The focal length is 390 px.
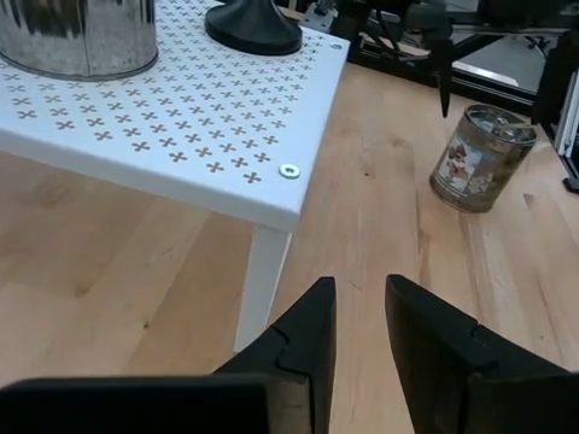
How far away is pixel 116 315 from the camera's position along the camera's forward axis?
25.7 centimetres

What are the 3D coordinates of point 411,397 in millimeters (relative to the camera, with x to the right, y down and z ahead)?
(27, 40, 83)

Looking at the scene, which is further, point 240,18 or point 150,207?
point 150,207

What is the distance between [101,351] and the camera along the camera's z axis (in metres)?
0.239

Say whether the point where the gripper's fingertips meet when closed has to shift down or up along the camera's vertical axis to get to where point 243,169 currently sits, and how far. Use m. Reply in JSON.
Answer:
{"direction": "up", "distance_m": 0.040}

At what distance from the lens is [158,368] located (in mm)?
237

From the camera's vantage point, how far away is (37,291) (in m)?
0.260

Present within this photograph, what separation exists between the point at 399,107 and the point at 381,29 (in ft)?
0.647

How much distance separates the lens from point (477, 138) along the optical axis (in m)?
0.355

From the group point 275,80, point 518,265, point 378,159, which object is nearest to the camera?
point 275,80

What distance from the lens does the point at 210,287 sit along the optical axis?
0.283 m

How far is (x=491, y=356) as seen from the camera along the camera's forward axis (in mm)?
59

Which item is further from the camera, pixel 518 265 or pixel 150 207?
pixel 518 265

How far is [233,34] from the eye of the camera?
25.2cm

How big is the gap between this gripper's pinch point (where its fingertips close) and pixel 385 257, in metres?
0.237

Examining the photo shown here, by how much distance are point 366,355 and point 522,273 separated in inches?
7.65

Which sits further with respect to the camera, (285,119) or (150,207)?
(150,207)

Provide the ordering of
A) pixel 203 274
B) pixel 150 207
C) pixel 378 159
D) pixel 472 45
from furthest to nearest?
pixel 472 45
pixel 378 159
pixel 150 207
pixel 203 274

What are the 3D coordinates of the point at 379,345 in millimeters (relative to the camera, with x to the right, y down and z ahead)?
(64, 91, 272)

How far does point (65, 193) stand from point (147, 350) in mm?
158

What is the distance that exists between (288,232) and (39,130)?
0.107 meters

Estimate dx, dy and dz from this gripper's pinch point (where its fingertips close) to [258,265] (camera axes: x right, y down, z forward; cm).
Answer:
(-3.3, 0.3, 7.8)

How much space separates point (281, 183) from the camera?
165mm

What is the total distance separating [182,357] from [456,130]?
12.64 inches

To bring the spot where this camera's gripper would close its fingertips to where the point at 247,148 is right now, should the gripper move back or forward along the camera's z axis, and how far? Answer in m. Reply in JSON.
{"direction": "forward", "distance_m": 0.071}

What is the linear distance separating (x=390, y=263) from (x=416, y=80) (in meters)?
0.425

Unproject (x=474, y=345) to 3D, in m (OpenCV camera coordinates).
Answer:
(0.031, 0.022, 0.063)
